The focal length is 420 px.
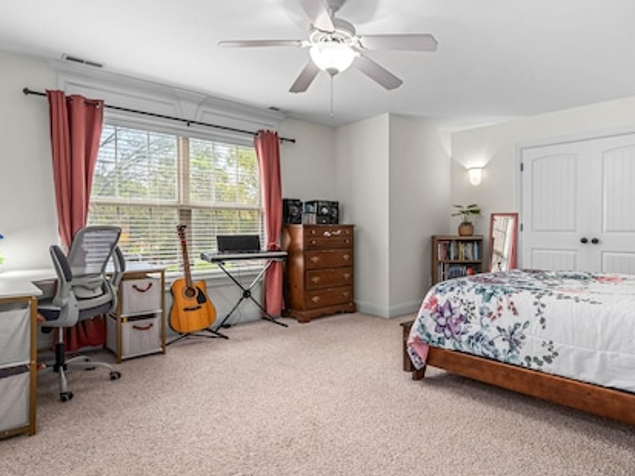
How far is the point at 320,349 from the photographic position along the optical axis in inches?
145

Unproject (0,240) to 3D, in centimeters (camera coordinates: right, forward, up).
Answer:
(-238, 354, -1)

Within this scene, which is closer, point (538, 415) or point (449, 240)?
point (538, 415)

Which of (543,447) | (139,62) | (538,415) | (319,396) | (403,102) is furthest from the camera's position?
(403,102)

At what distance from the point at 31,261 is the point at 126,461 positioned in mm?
2275

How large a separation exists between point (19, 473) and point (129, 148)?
9.34 ft

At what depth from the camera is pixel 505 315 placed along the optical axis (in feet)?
7.82

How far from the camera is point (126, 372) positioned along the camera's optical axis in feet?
11.0

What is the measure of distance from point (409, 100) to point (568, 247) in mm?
2397

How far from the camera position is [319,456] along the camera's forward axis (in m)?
1.97

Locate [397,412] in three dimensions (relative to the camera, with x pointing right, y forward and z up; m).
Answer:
(0.48, 2.38, -1.00)

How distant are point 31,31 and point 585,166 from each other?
4.98 meters

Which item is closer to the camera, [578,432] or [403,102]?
[578,432]

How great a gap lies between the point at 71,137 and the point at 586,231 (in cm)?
499

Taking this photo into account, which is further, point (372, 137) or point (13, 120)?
point (372, 137)

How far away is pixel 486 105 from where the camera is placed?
4.29m

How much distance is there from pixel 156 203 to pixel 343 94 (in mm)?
2127

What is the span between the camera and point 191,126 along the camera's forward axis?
4427mm

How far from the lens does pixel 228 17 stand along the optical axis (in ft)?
8.82

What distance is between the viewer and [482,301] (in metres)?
2.51

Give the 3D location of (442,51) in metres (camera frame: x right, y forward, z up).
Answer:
(0.96, 3.03, 1.43)

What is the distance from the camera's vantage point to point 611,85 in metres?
3.49

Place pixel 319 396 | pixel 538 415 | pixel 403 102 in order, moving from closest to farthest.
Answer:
pixel 538 415 < pixel 319 396 < pixel 403 102
